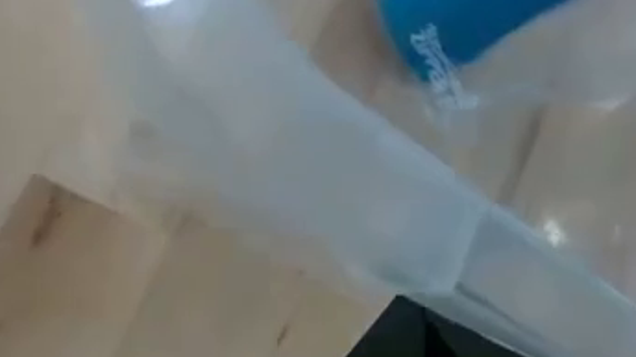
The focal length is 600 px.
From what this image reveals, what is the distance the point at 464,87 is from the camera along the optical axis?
265 mm

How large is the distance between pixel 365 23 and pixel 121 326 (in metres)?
0.15

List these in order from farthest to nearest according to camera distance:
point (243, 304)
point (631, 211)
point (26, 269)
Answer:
point (631, 211)
point (243, 304)
point (26, 269)

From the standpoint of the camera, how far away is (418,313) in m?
0.09

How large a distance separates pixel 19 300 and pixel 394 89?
6.09 inches

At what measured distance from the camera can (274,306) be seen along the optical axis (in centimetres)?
21.5

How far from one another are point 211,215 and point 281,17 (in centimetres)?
7.8

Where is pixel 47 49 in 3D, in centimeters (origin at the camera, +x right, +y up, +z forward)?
(-8.1, 3.9, 18.9)

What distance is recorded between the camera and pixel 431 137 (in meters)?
0.26

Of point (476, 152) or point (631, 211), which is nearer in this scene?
point (476, 152)

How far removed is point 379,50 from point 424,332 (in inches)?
7.01

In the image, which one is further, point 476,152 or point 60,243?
point 476,152

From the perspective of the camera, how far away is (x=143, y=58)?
0.20 meters

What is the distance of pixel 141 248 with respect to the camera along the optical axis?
0.20 meters

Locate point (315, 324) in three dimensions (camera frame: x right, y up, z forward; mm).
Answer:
(-1, -55, 221)

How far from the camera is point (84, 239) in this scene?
0.618 ft

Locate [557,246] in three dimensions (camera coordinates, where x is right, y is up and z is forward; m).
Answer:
(0.118, -0.034, 0.284)

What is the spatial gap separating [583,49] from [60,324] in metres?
0.27

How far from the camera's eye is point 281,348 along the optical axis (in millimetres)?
214

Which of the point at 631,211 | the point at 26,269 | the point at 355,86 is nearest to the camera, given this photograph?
the point at 26,269

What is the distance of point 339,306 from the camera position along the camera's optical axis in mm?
227

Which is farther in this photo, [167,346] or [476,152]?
[476,152]

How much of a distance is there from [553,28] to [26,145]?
0.795ft
